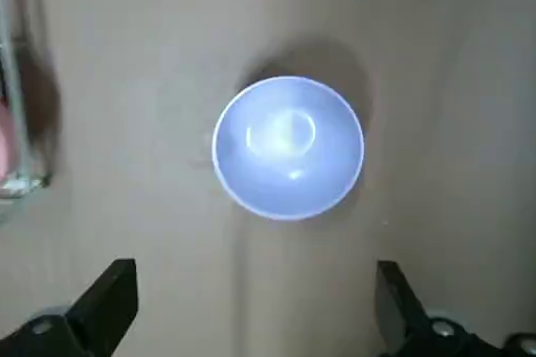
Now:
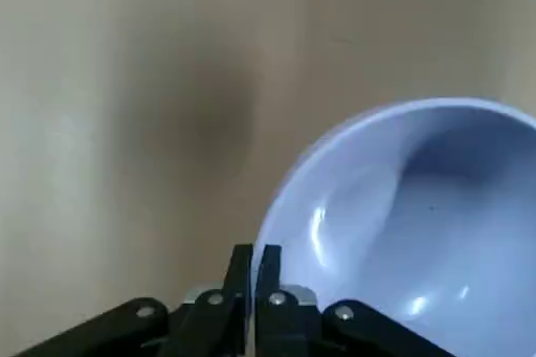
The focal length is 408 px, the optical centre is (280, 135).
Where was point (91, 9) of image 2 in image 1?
[393, 23]
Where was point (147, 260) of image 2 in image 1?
[420, 185]
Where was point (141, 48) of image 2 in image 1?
[424, 45]
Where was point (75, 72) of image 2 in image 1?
[382, 65]
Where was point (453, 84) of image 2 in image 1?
out of view
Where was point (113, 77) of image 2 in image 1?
[405, 66]
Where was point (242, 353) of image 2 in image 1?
on the gripper
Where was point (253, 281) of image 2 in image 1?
on the gripper
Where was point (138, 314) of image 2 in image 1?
on the gripper
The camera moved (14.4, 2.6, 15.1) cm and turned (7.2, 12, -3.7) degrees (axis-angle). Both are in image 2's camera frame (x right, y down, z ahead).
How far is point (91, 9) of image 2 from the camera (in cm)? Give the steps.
Same point in image 1: (393, 23)
Lens distortion: small
Corrected for the turn = (393, 23) rotated by (-7.2, -12, 3.7) degrees = (308, 84)
Parallax in x = 308 − 91 = 217 px
Pixels from centre = 308 − 280 = 28 px
Depth = (focal length × move right − pixels from centre × move ahead) / parallax = (408 × 14.4 − 28 × 15.1) / 217 = (5875.2 − 422.8) / 217 = 5452.4 / 217 = 25.1 cm
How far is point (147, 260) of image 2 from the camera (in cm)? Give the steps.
Same point in image 1: (420, 185)
Lens distortion: small
Corrected for the turn = (420, 185) rotated by (-7.2, -12, 3.7) degrees = (327, 241)
Parallax in x = 327 − 147 = 180 px
Pixels from centre = 327 − 280 = 47 px
Depth = (focal length × move right − pixels from centre × move ahead) / parallax = (408 × 14.4 − 47 × 15.1) / 180 = (5875.2 − 709.7) / 180 = 5165.5 / 180 = 28.7 cm
